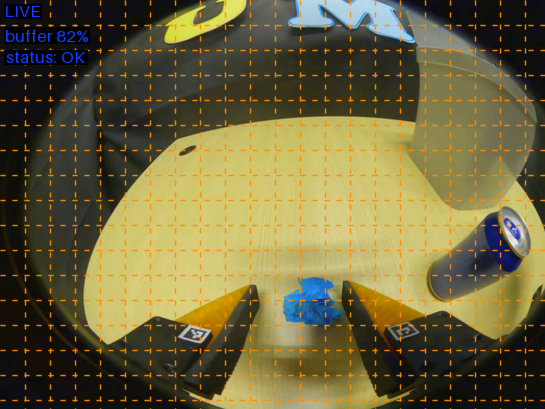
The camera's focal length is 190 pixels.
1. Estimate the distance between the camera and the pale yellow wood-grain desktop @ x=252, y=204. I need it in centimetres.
27.3 cm from the camera.
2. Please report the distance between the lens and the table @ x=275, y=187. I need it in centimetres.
Around 29.4 cm.
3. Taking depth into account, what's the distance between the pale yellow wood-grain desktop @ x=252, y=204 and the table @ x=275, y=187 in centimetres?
Just about 5.1 cm.
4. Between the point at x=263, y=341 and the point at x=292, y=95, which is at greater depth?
The point at x=292, y=95, I'd say.
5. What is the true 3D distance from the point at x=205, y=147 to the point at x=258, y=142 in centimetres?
Roughly 16.3 cm in a straight line.
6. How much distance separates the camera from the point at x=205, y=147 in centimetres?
It's roughly 47.3 cm from the lens.
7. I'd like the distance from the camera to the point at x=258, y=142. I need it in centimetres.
43.1 cm from the camera.
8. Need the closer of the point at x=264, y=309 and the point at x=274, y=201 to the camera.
That's the point at x=264, y=309.
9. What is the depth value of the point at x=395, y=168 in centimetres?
28.4 cm.
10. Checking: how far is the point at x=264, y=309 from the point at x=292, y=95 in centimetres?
Roughly 60.1 cm.
